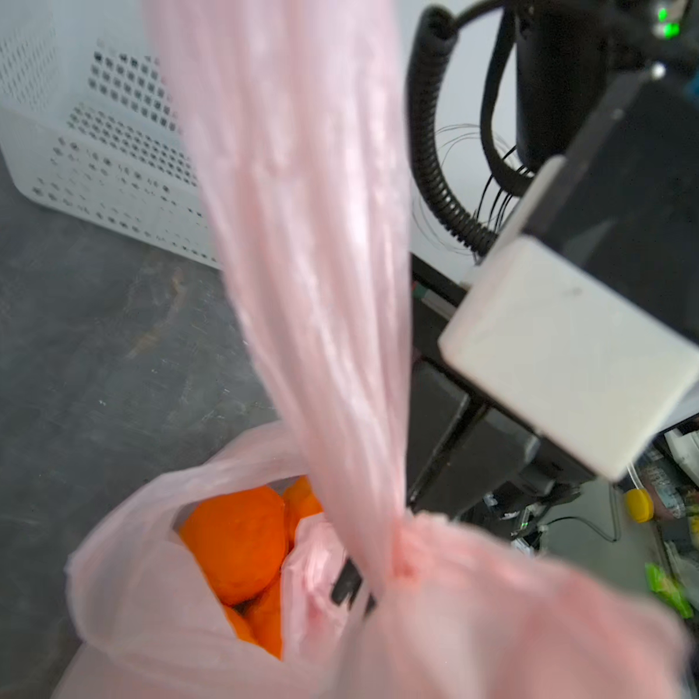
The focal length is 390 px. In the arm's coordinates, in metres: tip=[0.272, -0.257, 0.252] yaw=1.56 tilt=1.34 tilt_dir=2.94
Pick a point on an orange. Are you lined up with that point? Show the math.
Orange: pixel (233, 532)
Where the gripper would land if lowered straight down: (135, 697)
Gap right in the picture ≈ 0.012 m
Gap up in the picture ≈ 0.075 m
Picture right, in the arm's axes = (cos(yaw), sin(yaw)) = (cos(1.56), sin(1.56)) = (0.011, 1.000)
Picture up, in the arm's axes = (-sin(yaw), cos(yaw)) = (-1.000, 0.011)
Move = gap right × picture right + gap up × picture up = 0.012 × (0.011, 1.000) + 0.075 × (-1.000, 0.011) = (-0.075, 0.013) m
New position = tip + move = (0.272, -0.257) + (-0.075, 0.013) = (0.197, -0.244) m
Length of the move = √((-0.075)² + 0.013²) = 0.076 m
Lined up (within 0.02 m)? 0.076 ≥ 0.02, so no
